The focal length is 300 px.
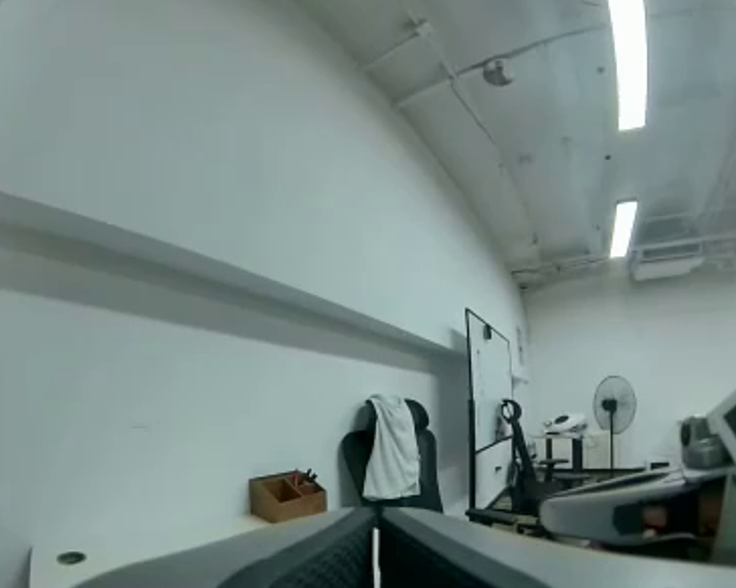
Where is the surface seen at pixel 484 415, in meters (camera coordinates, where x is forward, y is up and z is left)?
(1.858, -0.797, -0.789)

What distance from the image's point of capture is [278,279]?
37.29 inches

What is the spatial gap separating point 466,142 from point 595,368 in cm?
386.2

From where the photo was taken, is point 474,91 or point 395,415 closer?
point 395,415

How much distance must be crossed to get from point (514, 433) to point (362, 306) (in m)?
1.738

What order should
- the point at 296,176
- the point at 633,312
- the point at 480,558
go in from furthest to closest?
the point at 633,312 → the point at 296,176 → the point at 480,558

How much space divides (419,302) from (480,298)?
1327mm

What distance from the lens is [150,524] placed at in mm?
558

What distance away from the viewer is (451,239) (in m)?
2.458

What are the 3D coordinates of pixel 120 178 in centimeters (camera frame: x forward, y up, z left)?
(61.7, 30.1, 58.8)

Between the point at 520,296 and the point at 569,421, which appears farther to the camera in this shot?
the point at 520,296

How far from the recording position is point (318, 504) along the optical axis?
830 mm

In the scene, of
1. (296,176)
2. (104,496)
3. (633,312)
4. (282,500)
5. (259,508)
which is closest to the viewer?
(104,496)

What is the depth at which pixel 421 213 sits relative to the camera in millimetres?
2056

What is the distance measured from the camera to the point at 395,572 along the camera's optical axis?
0.076 meters

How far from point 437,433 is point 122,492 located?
1844 millimetres

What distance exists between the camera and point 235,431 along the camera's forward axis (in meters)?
0.853

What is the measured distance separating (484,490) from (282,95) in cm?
327.5

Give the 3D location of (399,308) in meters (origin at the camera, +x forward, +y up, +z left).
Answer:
(1.514, -0.068, -0.156)

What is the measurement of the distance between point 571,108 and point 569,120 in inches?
5.07

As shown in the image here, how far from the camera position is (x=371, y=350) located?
1.529 metres

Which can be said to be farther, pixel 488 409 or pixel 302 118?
pixel 488 409

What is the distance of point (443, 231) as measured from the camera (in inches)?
92.51
